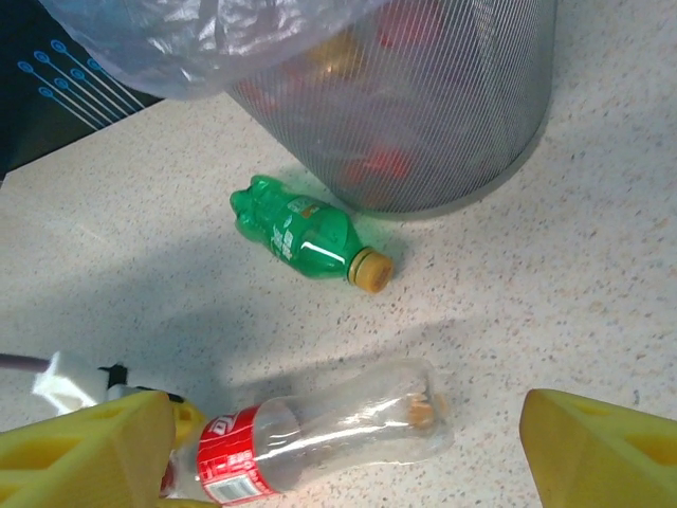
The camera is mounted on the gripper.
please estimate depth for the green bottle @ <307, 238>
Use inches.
Its depth is about 12.4 in.
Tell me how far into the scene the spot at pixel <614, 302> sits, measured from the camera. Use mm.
Maybe 258 mm.
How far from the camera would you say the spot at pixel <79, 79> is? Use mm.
The camera is 589 mm from the spot at pixel <79, 79>.
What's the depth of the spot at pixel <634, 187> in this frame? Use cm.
It's about 27.8 cm away.
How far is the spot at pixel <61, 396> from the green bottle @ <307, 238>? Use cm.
roughly 18.0 cm
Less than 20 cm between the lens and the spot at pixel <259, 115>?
Nope
